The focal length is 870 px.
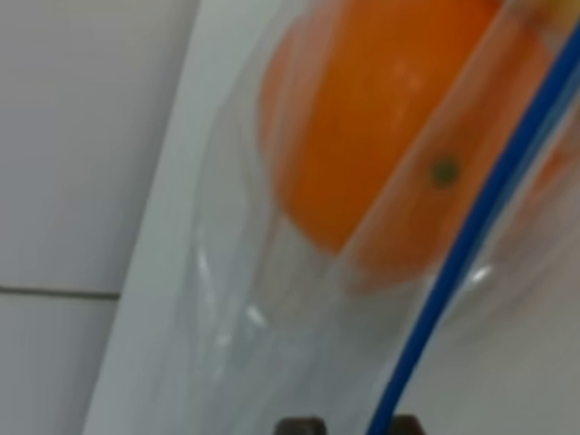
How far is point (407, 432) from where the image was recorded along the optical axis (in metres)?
0.11

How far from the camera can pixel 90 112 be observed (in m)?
0.38

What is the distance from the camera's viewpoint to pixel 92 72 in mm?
381

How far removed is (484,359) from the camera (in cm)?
21.8

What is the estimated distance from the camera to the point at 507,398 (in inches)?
8.28

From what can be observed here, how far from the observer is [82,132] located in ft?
1.24

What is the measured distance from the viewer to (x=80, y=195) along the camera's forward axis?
380mm
